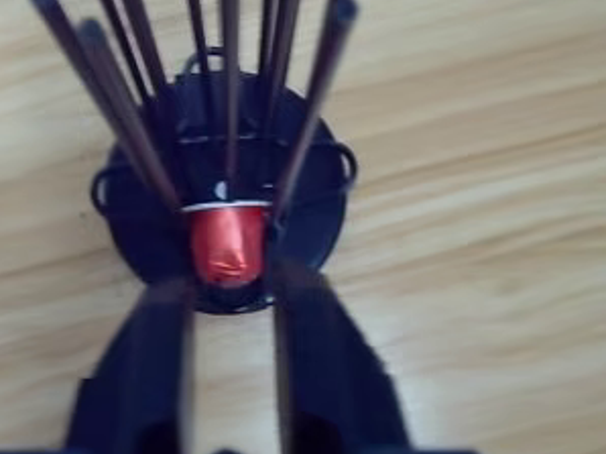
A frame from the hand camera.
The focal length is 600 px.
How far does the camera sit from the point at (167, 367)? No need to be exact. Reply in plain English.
Maybe 83 mm.
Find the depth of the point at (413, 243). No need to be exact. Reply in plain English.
291 mm from the camera.
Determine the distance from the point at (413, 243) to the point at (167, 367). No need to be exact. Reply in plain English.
Straight line: 220 mm.
